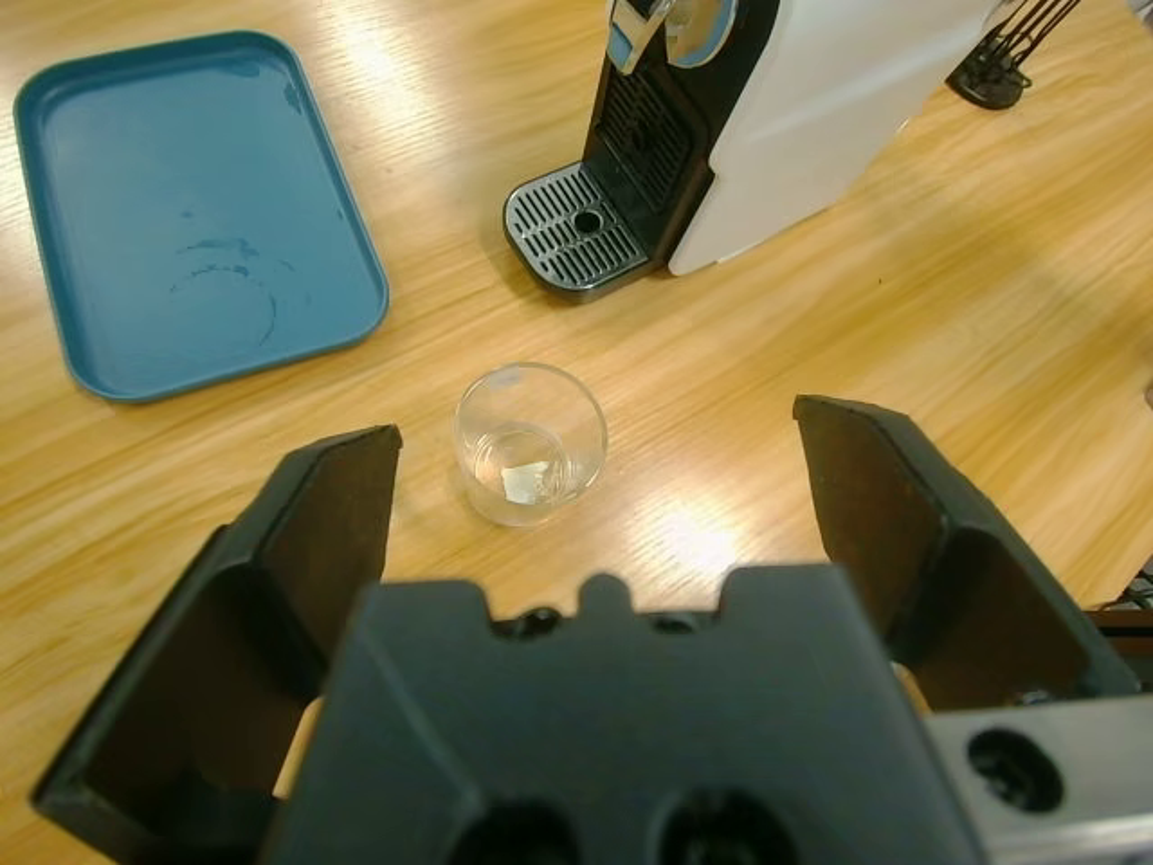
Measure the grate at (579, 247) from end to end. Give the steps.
Real size ≈ 8.3 cm
Edge pixels: (535, 181), (604, 284)
Size in the image = √((604 − 535)² + (284 − 181)²) = 124 px
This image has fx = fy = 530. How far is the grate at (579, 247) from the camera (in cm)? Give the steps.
Distance from the camera = focal length × real size ÷ size in the image = 530 × 8.3 ÷ 124 = 35.5 cm
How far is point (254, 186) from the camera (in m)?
0.332
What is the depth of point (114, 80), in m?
0.327
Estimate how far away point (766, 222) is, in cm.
37.9
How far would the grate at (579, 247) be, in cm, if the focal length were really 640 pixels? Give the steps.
Distance from the camera = focal length × real size ÷ size in the image = 640 × 8.3 ÷ 124 = 42.8 cm
